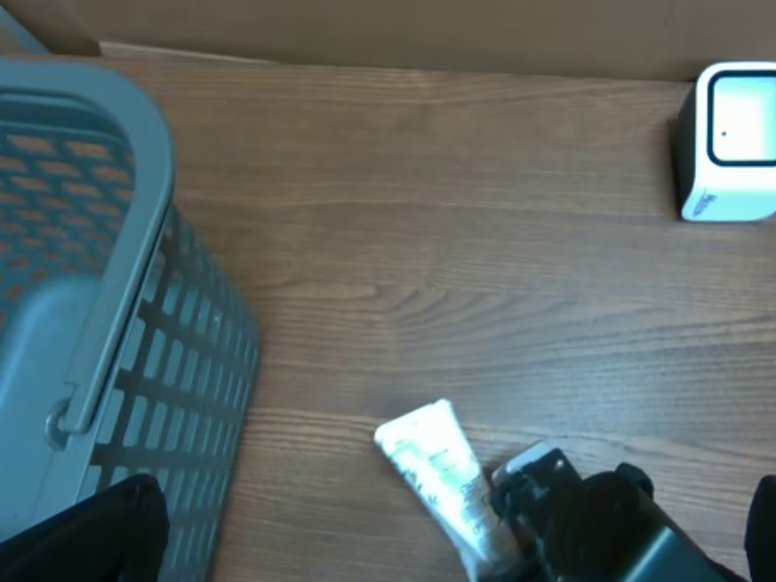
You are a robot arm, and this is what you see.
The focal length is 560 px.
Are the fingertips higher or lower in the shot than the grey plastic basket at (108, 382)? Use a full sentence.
In the shot, the fingertips appear lower than the grey plastic basket at (108, 382).

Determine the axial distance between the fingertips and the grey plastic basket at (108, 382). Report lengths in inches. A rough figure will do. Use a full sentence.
Ignoring sideways offset, the grey plastic basket is ahead of the fingertips along the approach axis by 5in.

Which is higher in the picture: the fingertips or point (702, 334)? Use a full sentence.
Point (702, 334) is higher in the picture.

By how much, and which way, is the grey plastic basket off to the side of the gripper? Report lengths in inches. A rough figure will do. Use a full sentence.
Lining my fingers up with the grey plastic basket takes a sideways move of 6in left.

